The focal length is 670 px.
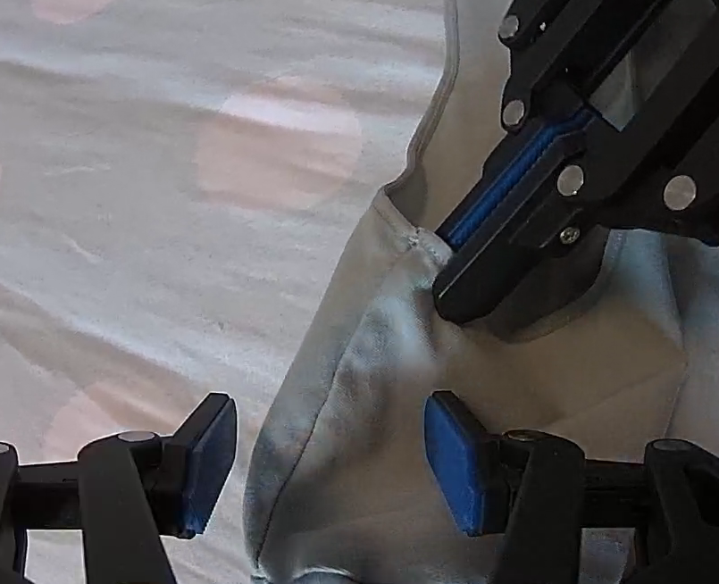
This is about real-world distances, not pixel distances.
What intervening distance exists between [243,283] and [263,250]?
0.016 m

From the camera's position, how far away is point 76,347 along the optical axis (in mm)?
267

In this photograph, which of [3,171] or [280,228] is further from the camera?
[3,171]

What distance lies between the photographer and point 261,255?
26.4cm

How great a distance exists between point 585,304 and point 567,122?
0.231 ft

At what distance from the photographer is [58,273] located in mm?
278

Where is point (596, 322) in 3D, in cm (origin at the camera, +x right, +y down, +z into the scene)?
(7.1, 1.0, 19.3)

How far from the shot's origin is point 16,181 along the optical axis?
29.8cm

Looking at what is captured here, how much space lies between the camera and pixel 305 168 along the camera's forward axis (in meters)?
0.271

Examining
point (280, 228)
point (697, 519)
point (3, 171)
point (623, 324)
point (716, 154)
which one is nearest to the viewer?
point (697, 519)

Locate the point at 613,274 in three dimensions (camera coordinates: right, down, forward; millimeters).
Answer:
(78, -5, 195)

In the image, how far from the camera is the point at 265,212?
26.9 centimetres

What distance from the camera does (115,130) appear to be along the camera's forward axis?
0.968ft

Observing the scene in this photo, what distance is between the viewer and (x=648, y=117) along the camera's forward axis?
0.118 metres

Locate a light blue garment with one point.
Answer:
[376, 358]

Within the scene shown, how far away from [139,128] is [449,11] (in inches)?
5.98

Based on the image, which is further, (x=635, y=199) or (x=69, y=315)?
(x=69, y=315)
